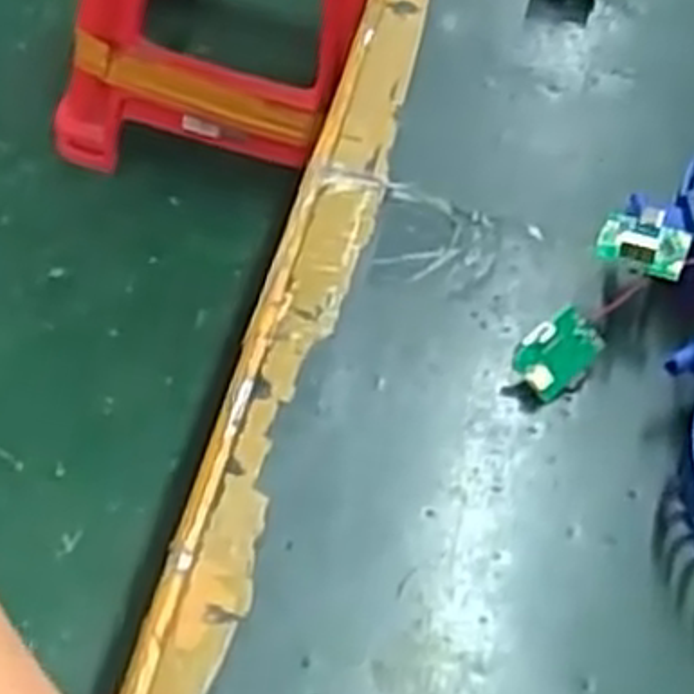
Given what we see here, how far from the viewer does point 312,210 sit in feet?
1.53

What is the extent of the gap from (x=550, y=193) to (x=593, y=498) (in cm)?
12.9

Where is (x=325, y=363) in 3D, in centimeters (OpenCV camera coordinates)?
(-0.7, 0.5, 43.0)

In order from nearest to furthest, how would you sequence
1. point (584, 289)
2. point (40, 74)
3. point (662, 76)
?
point (584, 289) → point (662, 76) → point (40, 74)

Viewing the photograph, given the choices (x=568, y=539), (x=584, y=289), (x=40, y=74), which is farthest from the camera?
(x=40, y=74)

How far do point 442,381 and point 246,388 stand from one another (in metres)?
0.07

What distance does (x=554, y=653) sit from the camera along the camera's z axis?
14.95 inches

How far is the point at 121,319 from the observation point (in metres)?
1.26

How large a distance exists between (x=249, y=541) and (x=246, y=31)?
1150mm

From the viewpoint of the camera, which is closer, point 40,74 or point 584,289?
point 584,289

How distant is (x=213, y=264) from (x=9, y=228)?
0.23 m

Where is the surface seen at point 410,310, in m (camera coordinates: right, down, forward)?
(0.022, -0.013, 0.445)

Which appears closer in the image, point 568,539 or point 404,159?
point 568,539

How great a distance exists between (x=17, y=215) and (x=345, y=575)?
1.04 meters

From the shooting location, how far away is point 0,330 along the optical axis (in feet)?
4.18

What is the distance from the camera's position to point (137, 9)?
1.21 m

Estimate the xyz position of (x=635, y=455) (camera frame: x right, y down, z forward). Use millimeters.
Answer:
(97, 36, 427)

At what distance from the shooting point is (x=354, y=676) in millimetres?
369

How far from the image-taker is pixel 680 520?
409mm

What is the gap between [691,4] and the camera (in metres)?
0.55

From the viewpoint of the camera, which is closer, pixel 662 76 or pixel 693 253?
pixel 693 253

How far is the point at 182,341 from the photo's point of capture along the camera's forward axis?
1244 mm

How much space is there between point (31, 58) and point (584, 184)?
1.03 meters
